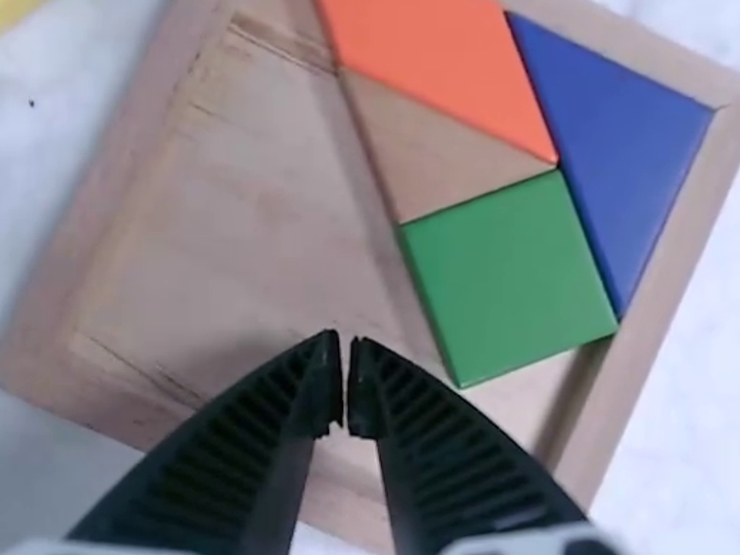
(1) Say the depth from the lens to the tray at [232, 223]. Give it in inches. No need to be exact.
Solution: 5in.
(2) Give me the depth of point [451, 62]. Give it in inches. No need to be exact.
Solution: The depth is 5in.
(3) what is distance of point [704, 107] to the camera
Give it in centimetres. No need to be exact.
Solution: Looks like 13cm.
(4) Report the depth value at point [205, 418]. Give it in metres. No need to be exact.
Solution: It's roughly 0.10m from the lens.
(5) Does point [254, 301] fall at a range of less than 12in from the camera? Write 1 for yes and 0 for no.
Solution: 1
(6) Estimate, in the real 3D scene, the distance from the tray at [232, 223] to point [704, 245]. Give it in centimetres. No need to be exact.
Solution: 10cm
